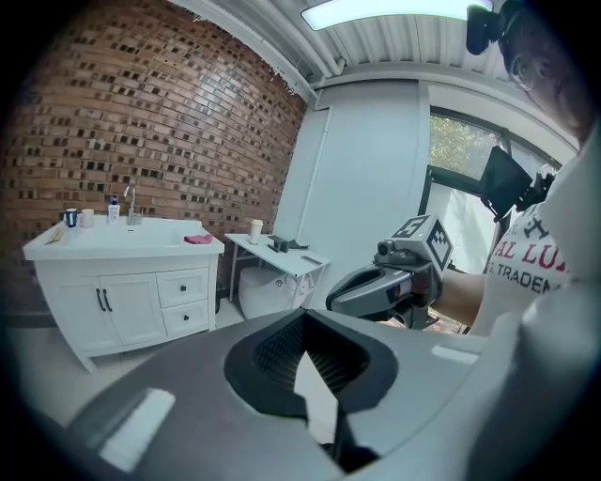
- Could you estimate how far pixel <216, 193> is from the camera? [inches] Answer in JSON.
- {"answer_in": 52.1}
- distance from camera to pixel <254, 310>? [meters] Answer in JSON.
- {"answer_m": 1.110}
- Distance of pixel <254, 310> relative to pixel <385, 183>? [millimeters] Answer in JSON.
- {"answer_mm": 1810}
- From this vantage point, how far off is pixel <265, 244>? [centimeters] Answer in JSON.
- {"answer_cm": 130.5}
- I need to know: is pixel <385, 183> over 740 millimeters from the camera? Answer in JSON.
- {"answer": true}
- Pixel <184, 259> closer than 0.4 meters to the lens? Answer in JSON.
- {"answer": false}
